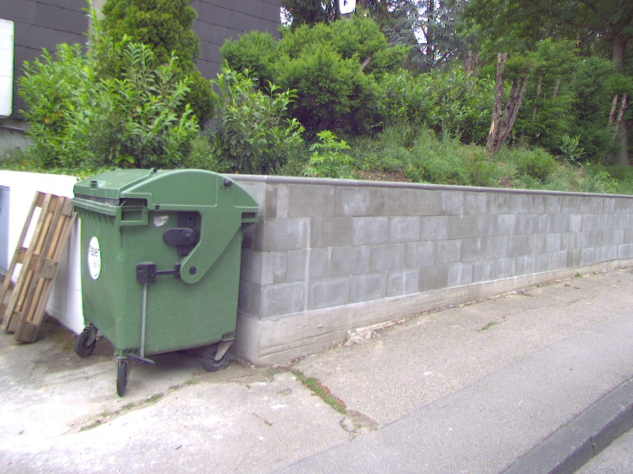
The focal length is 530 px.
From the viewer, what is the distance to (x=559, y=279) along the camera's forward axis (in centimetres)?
751

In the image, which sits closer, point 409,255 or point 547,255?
point 409,255

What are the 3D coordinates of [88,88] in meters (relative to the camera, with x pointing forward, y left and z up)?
(4.45, 1.96, 1.22)

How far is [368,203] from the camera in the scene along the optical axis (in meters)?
4.79

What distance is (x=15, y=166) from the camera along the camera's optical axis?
6883 millimetres

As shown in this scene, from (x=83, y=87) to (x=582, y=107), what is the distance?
1333 cm

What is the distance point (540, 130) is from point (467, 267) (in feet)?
26.4

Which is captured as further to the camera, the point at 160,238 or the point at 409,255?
the point at 409,255

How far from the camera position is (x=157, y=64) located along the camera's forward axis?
211 inches

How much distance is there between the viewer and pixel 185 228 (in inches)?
138

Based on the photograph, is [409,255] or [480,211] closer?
[409,255]

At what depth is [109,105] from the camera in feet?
15.5

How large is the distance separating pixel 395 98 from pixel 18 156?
6582 mm

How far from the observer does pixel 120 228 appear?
333cm

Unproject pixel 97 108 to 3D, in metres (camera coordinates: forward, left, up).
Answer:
(4.53, 1.91, 1.08)

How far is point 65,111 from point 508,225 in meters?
5.09

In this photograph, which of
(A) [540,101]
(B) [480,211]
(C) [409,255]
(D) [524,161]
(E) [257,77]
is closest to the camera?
(C) [409,255]

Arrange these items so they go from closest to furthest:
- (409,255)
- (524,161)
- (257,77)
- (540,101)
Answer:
(409,255), (257,77), (524,161), (540,101)

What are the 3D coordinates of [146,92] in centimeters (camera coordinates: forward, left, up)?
(539, 177, 145)

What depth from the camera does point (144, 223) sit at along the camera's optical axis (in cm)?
341

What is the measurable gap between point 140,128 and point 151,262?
1.63 meters

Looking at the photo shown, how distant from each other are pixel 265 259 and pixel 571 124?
10685 millimetres

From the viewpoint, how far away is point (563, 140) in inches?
558
